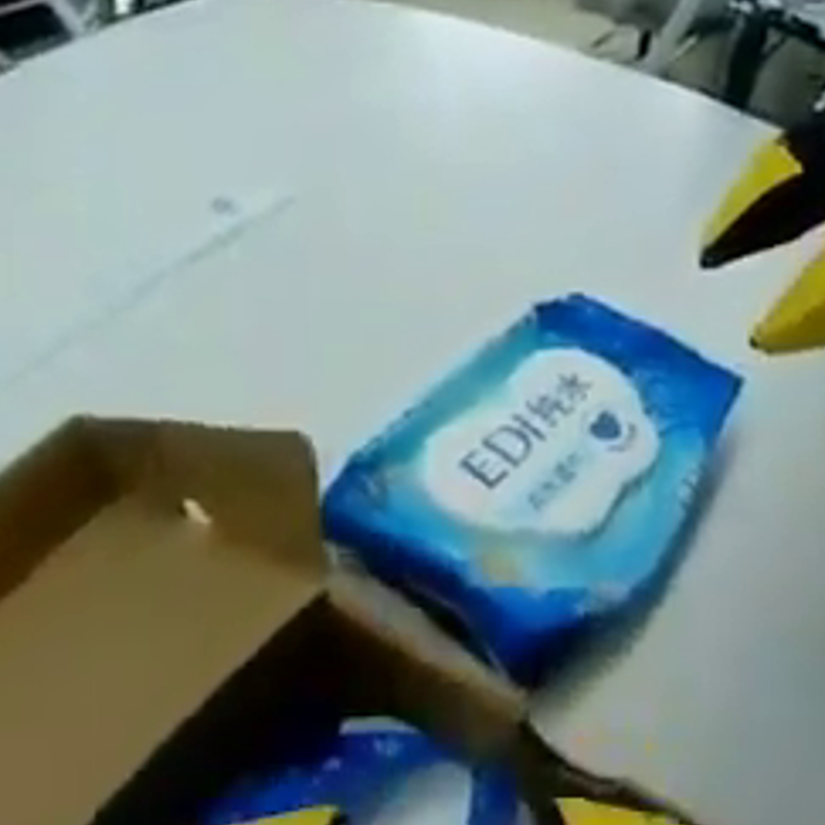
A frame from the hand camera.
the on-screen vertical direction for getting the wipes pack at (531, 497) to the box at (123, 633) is down
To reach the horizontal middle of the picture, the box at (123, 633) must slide right.
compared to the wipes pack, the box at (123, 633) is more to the left in this shot.
